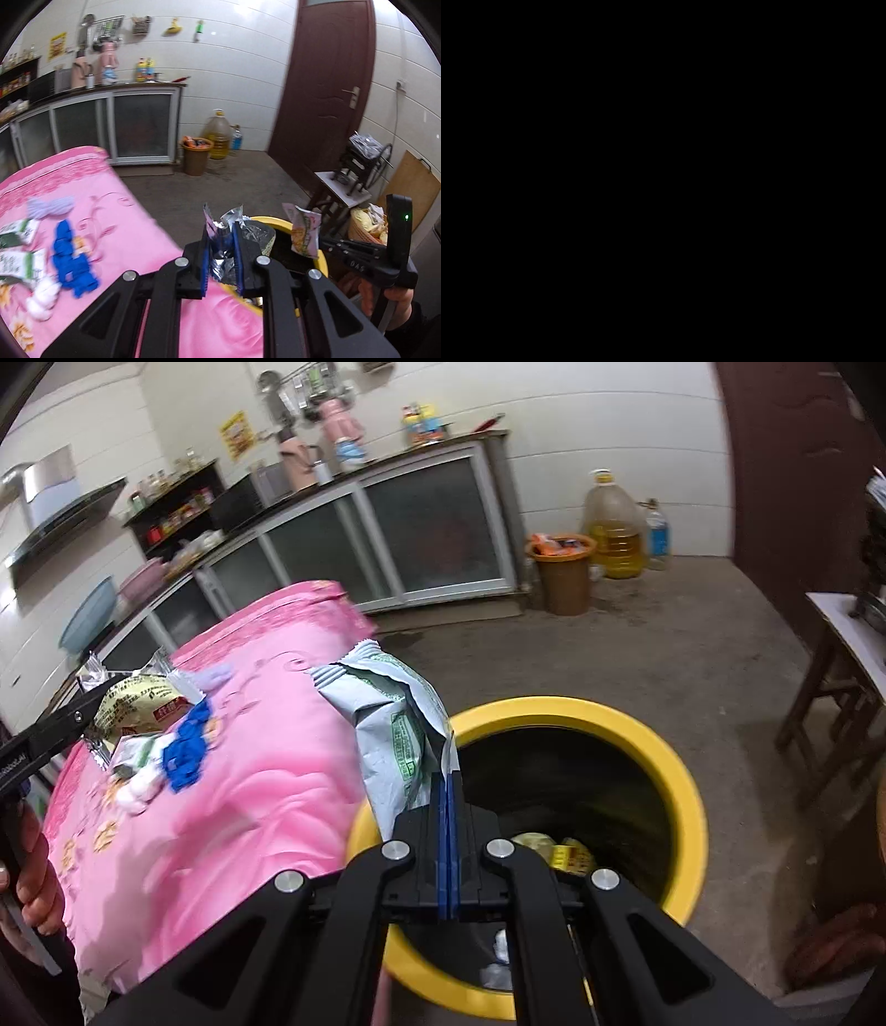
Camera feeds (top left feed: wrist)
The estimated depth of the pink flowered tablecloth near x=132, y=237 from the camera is 0.26m.
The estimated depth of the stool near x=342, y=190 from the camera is 0.77m.
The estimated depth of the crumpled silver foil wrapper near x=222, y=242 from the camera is 0.11m.
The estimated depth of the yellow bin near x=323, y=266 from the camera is 0.31m.
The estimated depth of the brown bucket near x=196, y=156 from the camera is 1.33m.
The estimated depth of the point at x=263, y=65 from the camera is 1.47m.
